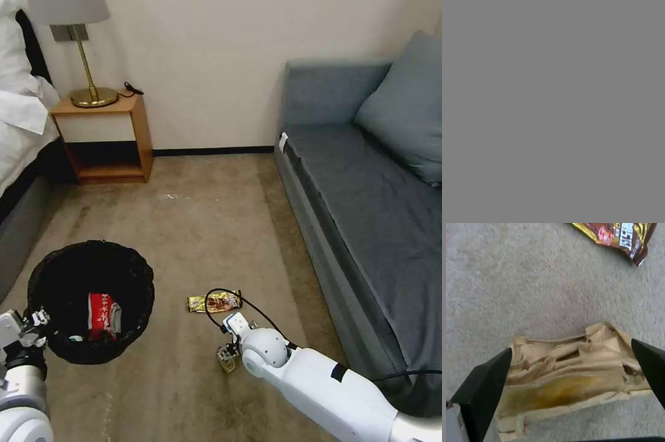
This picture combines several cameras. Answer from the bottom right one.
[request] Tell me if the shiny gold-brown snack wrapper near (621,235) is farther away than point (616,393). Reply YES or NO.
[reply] YES
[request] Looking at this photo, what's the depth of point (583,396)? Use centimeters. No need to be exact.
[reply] 15 cm
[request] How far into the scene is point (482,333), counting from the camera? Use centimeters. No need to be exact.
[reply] 17 cm
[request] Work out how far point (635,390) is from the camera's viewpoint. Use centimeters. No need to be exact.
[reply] 16 cm
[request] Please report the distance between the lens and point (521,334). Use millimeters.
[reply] 178 mm
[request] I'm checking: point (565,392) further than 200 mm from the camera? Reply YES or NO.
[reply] NO
